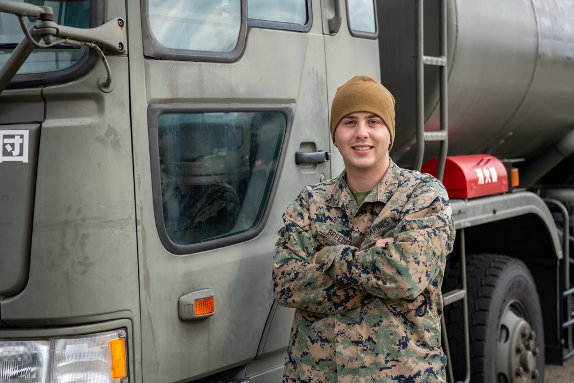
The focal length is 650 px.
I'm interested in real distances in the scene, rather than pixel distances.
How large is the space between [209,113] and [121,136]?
34 cm

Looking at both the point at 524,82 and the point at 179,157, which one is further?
the point at 524,82

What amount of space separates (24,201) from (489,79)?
2.62 metres

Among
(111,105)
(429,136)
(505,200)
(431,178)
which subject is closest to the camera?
(111,105)

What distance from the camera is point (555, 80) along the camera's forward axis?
13.4ft

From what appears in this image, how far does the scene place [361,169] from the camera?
2164 mm

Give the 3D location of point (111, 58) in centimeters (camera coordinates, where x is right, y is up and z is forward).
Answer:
(-50, 38, 186)

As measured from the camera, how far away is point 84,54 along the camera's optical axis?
1853 mm

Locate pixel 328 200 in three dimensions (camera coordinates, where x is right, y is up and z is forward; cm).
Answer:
(14, -3, 219)

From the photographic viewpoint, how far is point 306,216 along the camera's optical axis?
7.09 ft

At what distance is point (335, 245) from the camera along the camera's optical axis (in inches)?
82.6

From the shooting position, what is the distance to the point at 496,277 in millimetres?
3656

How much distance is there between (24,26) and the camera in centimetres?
157

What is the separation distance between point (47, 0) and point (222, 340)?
117 cm

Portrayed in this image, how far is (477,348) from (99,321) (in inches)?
91.2

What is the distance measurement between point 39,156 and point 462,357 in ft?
8.06

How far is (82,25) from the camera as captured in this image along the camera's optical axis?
6.16ft

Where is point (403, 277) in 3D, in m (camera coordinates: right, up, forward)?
(0.34, -0.25, 1.89)

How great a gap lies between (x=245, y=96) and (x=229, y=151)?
0.63 ft

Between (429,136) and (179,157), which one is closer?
(179,157)

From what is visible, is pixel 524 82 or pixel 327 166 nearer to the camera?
pixel 327 166

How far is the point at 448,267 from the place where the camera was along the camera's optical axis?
3693mm

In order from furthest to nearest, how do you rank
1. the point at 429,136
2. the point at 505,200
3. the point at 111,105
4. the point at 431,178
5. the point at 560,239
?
the point at 560,239, the point at 505,200, the point at 429,136, the point at 431,178, the point at 111,105
